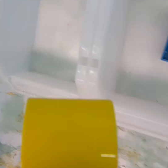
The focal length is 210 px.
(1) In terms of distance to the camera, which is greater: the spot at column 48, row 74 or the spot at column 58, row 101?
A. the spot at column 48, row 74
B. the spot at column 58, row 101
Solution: A. the spot at column 48, row 74
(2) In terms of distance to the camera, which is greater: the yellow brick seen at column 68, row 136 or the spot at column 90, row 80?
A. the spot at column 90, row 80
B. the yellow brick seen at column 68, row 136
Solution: A. the spot at column 90, row 80
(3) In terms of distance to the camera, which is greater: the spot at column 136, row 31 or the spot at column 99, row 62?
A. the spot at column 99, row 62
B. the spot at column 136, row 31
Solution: B. the spot at column 136, row 31
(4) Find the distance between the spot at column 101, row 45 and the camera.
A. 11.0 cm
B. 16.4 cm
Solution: B. 16.4 cm
